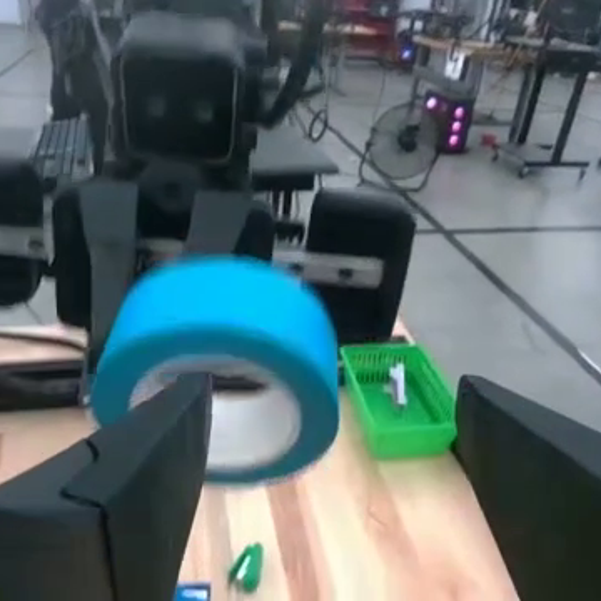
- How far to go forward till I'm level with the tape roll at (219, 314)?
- 12 mm.
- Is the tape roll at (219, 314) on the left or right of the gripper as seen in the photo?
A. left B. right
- A
